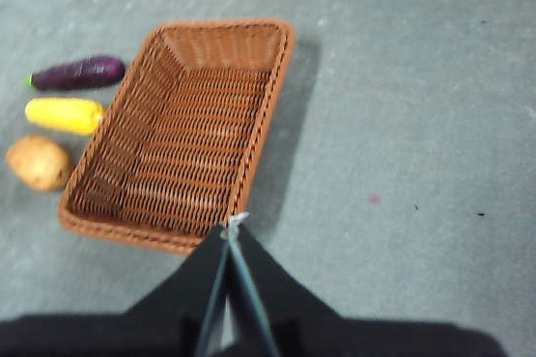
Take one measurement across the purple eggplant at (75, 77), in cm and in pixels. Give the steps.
Physical size ~ 3.7 cm
Edge pixels: (74, 61), (77, 88)
Size in the image = sqrt((77 - 74)**2 + (88 - 61)**2) = 27 px
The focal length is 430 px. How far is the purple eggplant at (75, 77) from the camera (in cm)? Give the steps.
Depth = focal length * physical size / size in the image = 430 * 3.7 / 27 = 58.9 cm
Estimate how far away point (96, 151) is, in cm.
45.7
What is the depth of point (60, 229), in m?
0.498
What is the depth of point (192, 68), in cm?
57.5
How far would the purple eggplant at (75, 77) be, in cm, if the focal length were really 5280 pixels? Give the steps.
Depth = focal length * physical size / size in the image = 5280 * 3.7 / 27 = 723.6 cm
